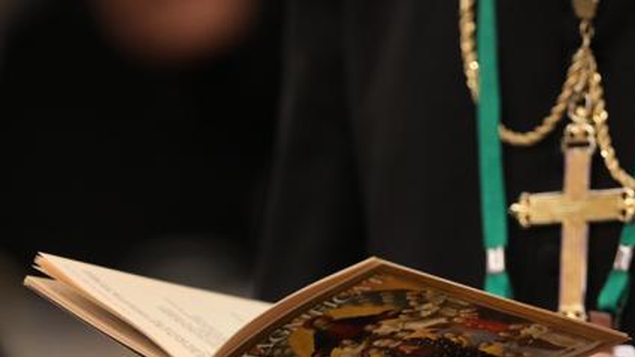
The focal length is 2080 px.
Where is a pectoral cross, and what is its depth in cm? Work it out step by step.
Position in the image: (575, 214)
Edge pixels: (568, 315), (583, 123)
Span in pixels = sqrt((583 - 568)**2 + (315 - 123)**2) = 193 px
True span ~ 9.6 cm
Depth = focal length * true span / span in pixels = 2080 * 9.6 / 193 = 103.5 cm
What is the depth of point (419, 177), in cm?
111.1
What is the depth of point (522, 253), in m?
1.057
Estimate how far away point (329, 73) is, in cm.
121.7
